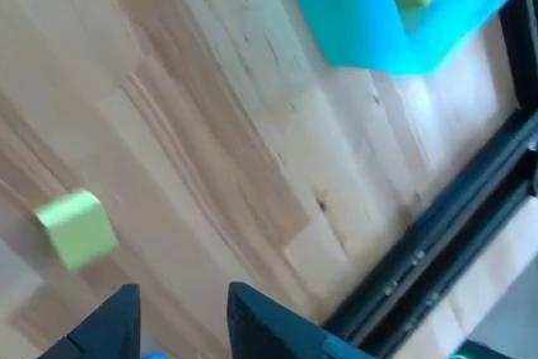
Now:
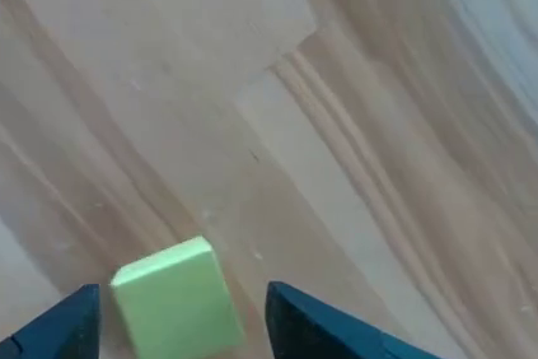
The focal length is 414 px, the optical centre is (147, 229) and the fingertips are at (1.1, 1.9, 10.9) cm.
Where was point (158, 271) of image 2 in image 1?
[71, 217]
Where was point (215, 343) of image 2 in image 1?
[105, 250]
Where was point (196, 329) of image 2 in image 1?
[94, 243]
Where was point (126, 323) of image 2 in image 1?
[55, 246]
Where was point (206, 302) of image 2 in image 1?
[98, 228]
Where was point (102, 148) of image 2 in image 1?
[11, 131]
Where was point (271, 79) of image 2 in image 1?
[120, 92]
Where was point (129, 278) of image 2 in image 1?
[54, 221]
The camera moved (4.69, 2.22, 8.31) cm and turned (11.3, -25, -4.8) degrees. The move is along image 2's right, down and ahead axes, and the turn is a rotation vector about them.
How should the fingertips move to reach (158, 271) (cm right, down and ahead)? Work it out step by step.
In image 1: (71, 217)
Lens distortion: small
Without the rotation = (71, 217) rotated by (-11.3, 25, 4.8) degrees = (253, 302)
Disparity in x = 253 − 158 = 95 px
Pixels from centre = 253 − 147 = 106 px
Depth = (focal length × move right − pixels from centre × move ahead) / disparity = (414 × 4.69 − 106 × 8.31) / 95 = (1941.66 − 880.86) / 95 = 1060.8 / 95 = 11.2 cm
Right of the camera = (x − centre x) × depth / focal length = (158 − 147) × 11.2 / 414 = 0.3 cm
Down from the camera = (y − centre y) × depth / focal length = (271 − 229) × 11.2 / 414 = 1.1 cm
Offset = (right, down, depth) − fingertips = (0.3, 1.1, 11.2) − (1.1, 1.9, 10.9) = (-0.8, -0.8, 0.3) cm
Between the fingers? maybe
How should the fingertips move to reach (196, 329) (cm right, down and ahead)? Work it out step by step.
In image 1: (94, 243)
Lens distortion: small
Without the rotation = (94, 243) rotated by (-11.3, 25, 4.8) degrees = (276, 333)
Disparity in x = 276 − 196 = 80 px
Pixels from centre = 276 − 147 = 129 px
Depth = (focal length × move right − pixels from centre × move ahead) / disparity = (414 × 4.69 − 129 × 8.31) / 80 = (1941.66 − 1071.99) / 80 = 869.67 / 80 = 10.9 cm
Right of the camera = (x − centre x) × depth / focal length = (196 − 147) × 10.9 / 414 = 1.3 cm
Down from the camera = (y − centre y) × depth / focal length = (329 − 229) × 10.9 / 414 = 2.6 cm
Offset = (right, down, depth) − fingertips = (1.3, 2.6, 10.9) − (1.1, 1.9, 10.9) = (0.2, 0.7, 0.0) cm
Between the fingers? yes
